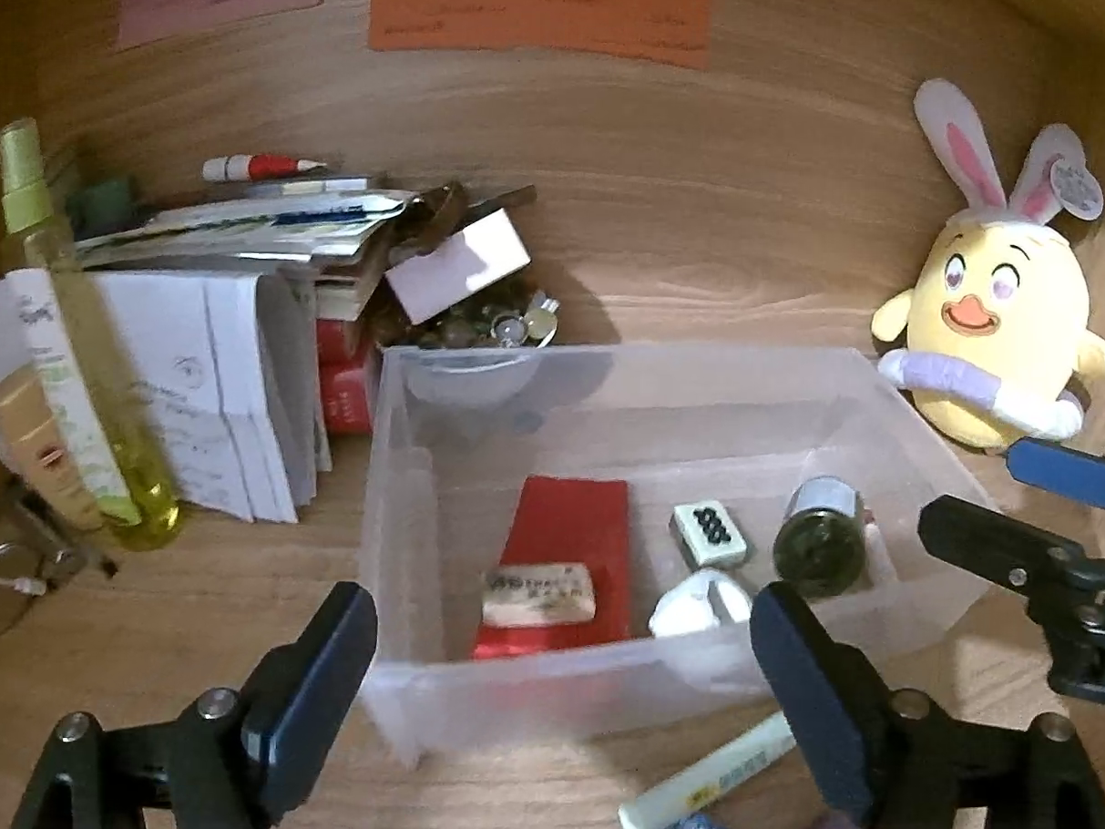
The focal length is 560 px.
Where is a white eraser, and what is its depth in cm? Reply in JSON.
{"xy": [540, 597], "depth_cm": 19.2}
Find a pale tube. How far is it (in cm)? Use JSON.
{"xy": [705, 776], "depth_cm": 16.0}
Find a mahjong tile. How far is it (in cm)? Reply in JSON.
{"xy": [709, 533], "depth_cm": 24.9}
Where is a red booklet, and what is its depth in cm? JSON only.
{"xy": [574, 537], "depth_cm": 24.9}
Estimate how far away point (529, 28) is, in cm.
26.3
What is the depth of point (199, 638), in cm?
20.0
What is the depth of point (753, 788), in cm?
17.4
